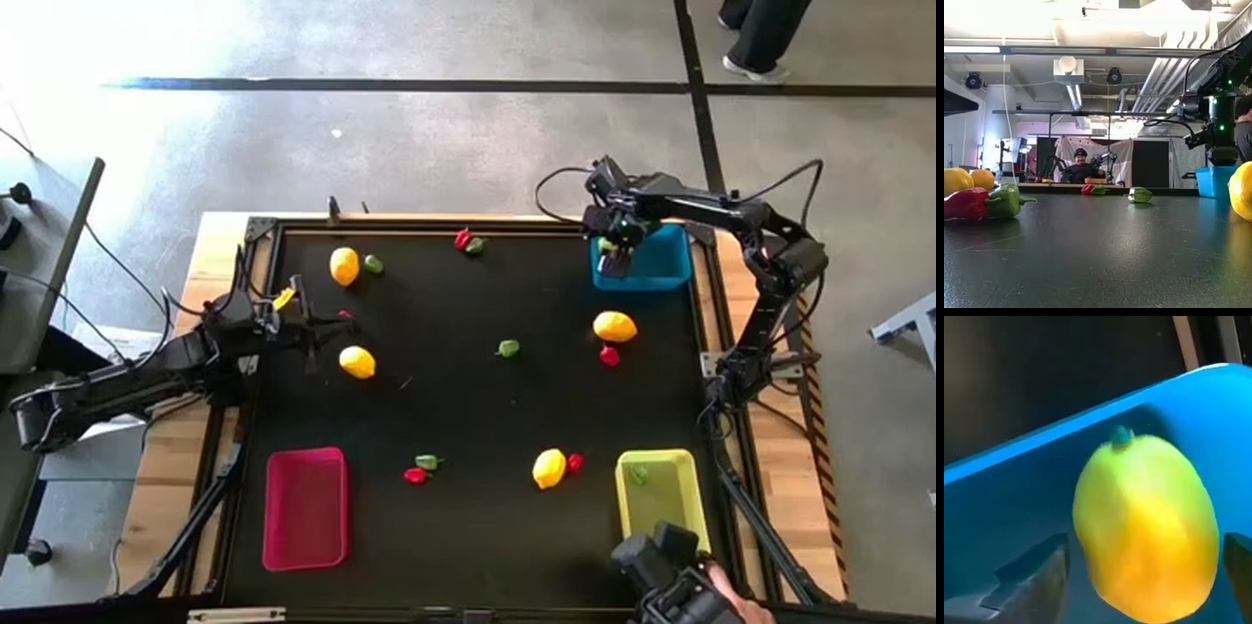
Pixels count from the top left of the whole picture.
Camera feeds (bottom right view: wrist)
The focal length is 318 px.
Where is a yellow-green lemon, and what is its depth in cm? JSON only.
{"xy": [1145, 526], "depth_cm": 9.1}
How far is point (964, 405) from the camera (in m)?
0.111
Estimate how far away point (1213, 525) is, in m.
0.100
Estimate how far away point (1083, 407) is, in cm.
12.3
